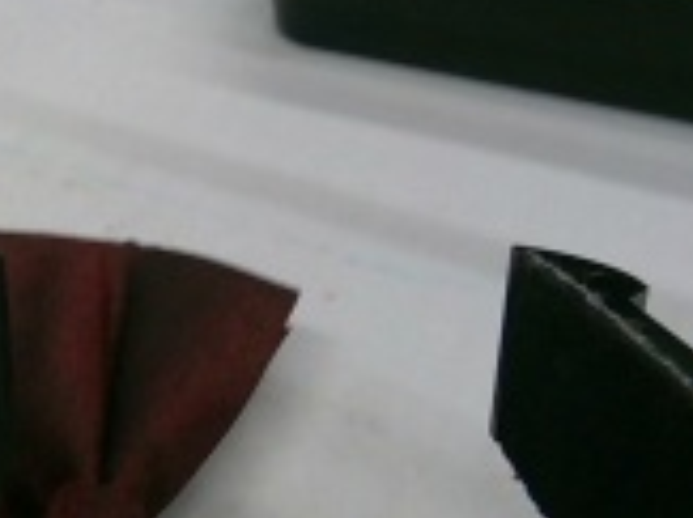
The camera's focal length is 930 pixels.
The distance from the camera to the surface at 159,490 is 6 in.
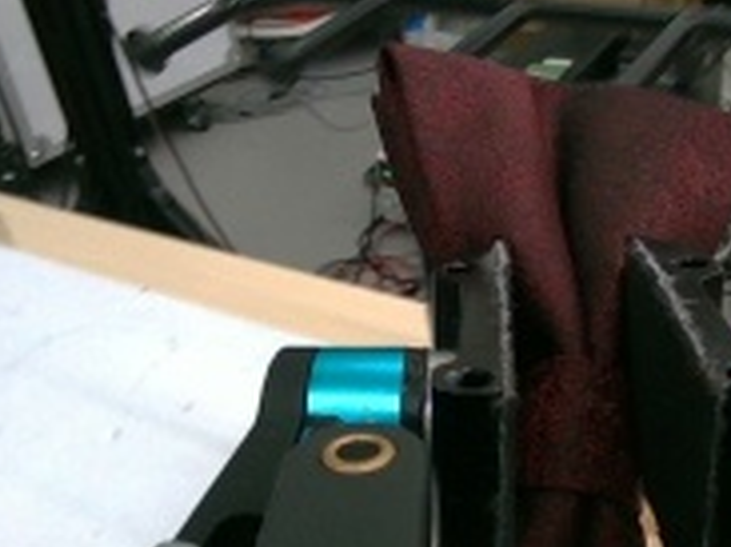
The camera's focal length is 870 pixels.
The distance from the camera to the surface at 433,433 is 3 in.
